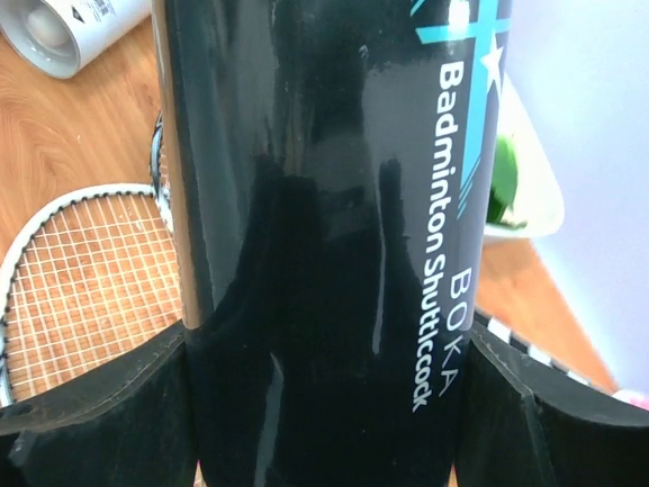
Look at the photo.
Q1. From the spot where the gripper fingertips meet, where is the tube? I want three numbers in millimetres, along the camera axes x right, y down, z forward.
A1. (7, -42, -82)

